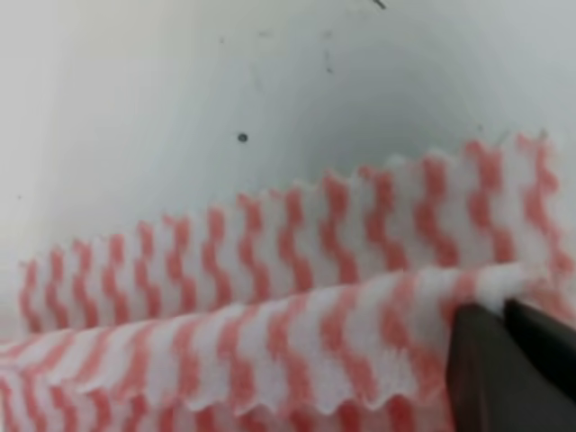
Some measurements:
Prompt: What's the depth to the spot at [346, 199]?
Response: About 168 mm.

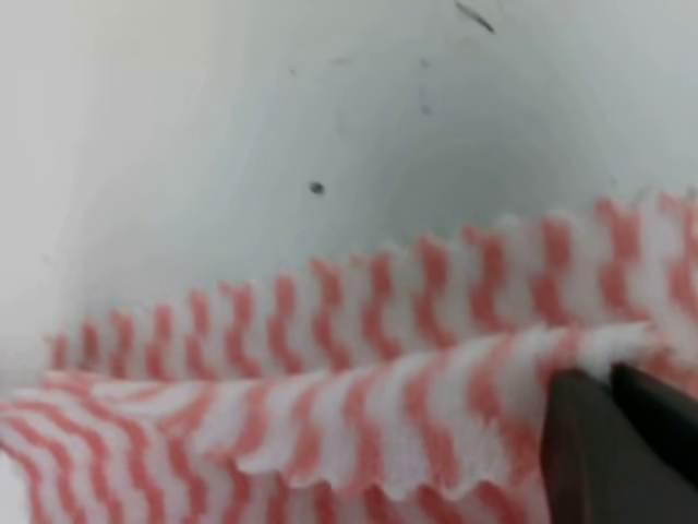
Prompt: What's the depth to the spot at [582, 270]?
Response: About 143 mm.

